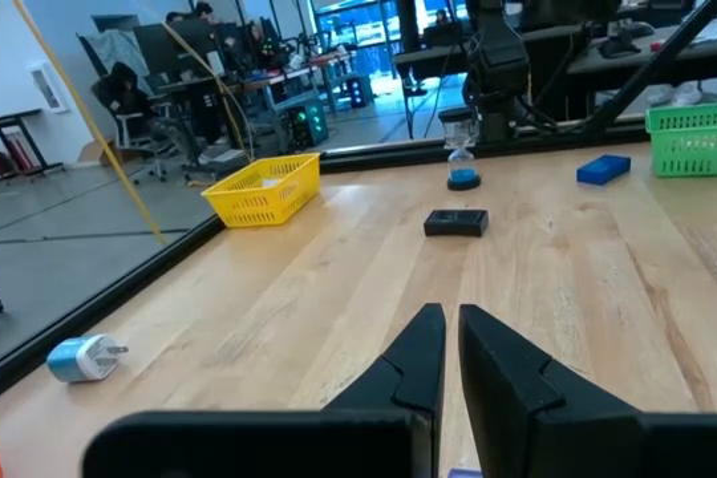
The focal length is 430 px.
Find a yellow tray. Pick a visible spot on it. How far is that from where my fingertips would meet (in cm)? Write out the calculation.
Where the fingertips would meet: at (448, 318), depth ≈ 11.0 cm
Yellow tray: at (259, 197), depth ≈ 54.0 cm
Forward = object depth - fingertip depth = 54.0 - 11.0 = 43.0 cm
Right of the fingertips ≈ -19.7 cm
Down from the fingertips ≈ -7.7 cm
Total distance = √(forward² + right² + down²) = √(43.0² + (-19.7)² + (-7.7)²) = 47.9 cm
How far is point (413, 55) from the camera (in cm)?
107.7
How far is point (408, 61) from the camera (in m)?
1.090
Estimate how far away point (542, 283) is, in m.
0.343
